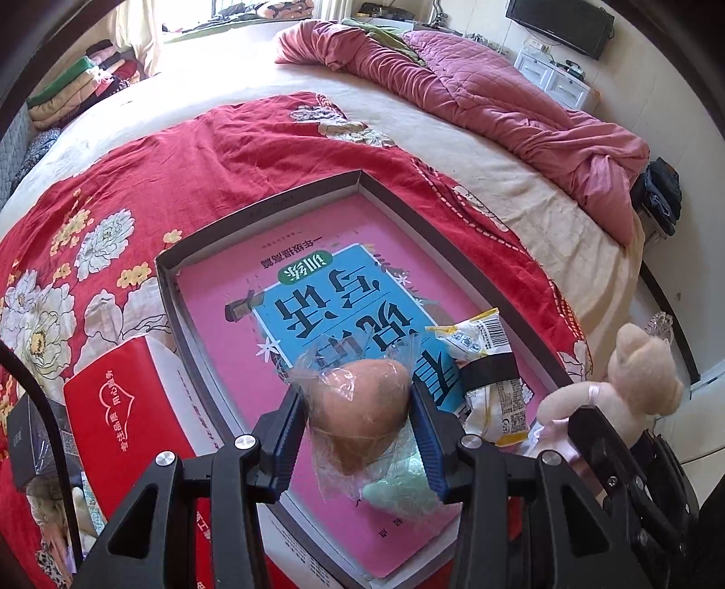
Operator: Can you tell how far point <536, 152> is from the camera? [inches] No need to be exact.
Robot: 16 inches
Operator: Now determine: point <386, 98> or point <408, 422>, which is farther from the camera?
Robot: Point <386, 98>
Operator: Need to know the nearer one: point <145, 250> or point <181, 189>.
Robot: Point <145, 250>
